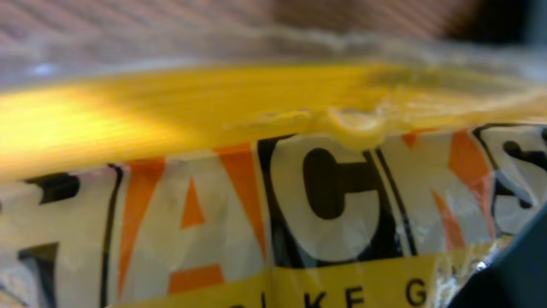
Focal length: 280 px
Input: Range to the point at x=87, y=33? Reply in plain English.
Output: In camera coordinates, the point at x=87, y=33 has a depth of 161 millimetres.
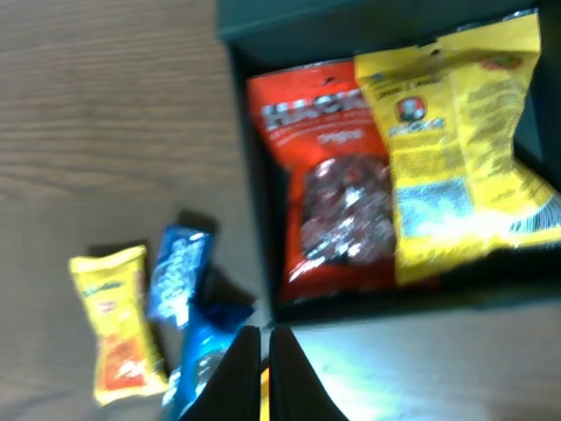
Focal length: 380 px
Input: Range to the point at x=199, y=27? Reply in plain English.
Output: In camera coordinates, the point at x=199, y=27 has a depth of 316 millimetres.
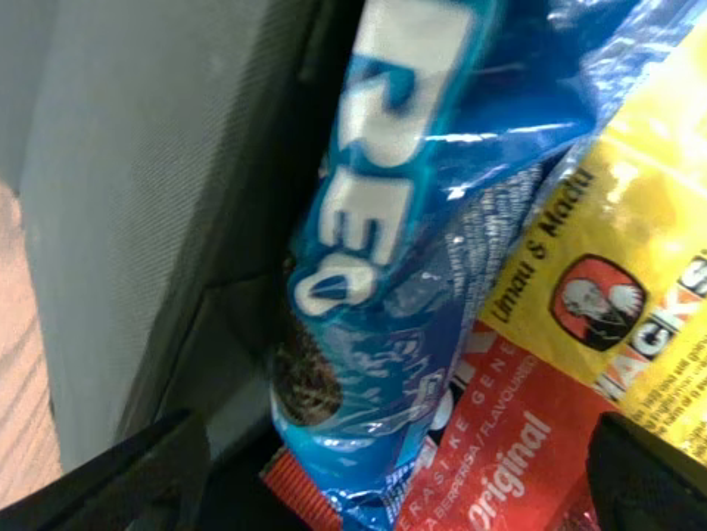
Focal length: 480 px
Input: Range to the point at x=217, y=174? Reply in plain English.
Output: In camera coordinates, the point at x=217, y=174 has a depth of 82 millimetres.
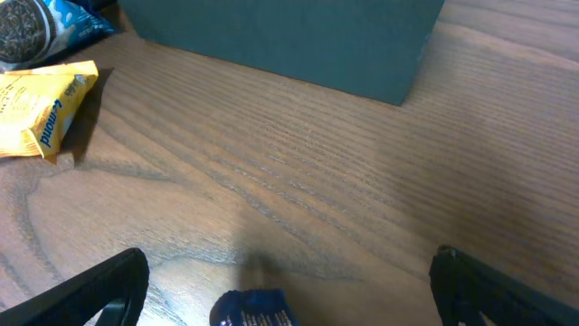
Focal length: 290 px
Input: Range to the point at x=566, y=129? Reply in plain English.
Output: In camera coordinates, the point at x=566, y=129 has a depth of 171 millimetres.
